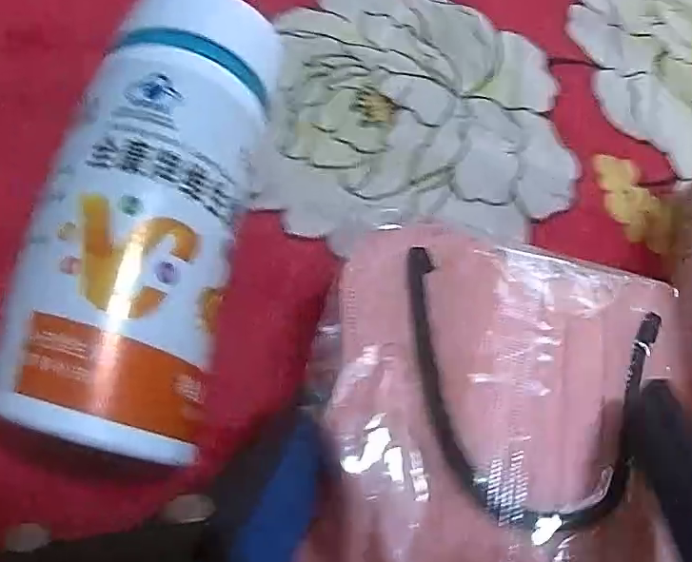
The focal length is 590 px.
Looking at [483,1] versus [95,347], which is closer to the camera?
[95,347]

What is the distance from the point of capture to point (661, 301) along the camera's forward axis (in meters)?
0.117

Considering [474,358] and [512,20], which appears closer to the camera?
[474,358]

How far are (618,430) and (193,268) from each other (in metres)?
0.090

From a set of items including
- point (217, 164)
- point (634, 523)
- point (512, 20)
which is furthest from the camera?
point (512, 20)

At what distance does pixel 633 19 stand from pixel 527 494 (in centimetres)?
20.3

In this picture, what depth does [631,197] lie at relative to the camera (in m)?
0.168

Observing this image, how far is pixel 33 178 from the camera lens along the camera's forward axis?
0.478ft

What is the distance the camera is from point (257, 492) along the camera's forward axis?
0.274 ft

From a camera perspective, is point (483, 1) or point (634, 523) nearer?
point (634, 523)

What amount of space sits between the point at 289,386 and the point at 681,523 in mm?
90

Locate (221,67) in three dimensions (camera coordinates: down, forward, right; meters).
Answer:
(-0.048, 0.127, -0.031)

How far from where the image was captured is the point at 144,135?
0.114 meters

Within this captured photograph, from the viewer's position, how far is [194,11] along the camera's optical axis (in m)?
0.128

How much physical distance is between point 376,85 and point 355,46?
17 mm

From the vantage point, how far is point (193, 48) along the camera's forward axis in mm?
124

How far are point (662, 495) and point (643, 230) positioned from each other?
0.350ft

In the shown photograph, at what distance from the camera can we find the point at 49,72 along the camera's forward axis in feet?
0.516

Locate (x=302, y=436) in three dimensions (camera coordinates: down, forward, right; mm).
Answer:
(27, 99, -8)

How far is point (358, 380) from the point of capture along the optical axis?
108 mm

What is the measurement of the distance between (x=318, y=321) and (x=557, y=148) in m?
0.092

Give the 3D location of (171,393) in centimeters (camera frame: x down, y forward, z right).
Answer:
(2.2, 10.9, -3.4)

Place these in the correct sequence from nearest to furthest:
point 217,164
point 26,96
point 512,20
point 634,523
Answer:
point 634,523 → point 217,164 → point 26,96 → point 512,20
